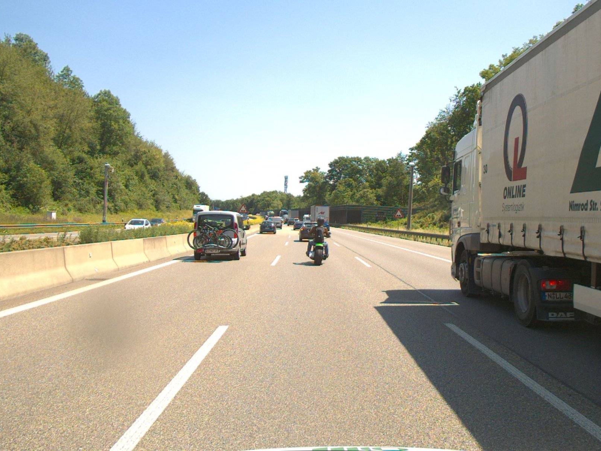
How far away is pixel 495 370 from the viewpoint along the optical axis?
633 centimetres

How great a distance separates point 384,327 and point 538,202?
2.85 meters

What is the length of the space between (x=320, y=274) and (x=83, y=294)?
278 inches

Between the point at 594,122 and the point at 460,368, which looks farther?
the point at 594,122

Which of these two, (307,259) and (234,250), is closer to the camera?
(234,250)

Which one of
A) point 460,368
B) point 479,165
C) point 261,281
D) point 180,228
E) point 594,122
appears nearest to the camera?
point 460,368

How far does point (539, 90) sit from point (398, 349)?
423cm

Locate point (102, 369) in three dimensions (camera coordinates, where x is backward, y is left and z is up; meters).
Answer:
(-6.28, 2.01, -1.40)

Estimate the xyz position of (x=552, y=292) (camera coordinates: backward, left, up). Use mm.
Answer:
(-8078, -3414, -861)

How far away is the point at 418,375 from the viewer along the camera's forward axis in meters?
6.12

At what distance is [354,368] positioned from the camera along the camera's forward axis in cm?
631

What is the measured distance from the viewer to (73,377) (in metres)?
5.99

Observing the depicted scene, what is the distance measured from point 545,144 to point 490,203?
2.97 metres

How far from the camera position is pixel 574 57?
748 cm

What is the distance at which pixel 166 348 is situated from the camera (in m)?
7.34

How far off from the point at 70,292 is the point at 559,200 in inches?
391

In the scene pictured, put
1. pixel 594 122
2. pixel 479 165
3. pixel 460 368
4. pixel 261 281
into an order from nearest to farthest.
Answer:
pixel 460 368 → pixel 594 122 → pixel 479 165 → pixel 261 281

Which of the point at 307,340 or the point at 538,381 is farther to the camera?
the point at 307,340

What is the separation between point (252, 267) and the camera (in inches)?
799

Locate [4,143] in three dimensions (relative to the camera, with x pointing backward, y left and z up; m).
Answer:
(-79.01, 37.71, 9.96)

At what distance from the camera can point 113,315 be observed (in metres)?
9.89

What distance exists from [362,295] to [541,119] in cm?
553

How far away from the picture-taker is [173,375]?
607 centimetres
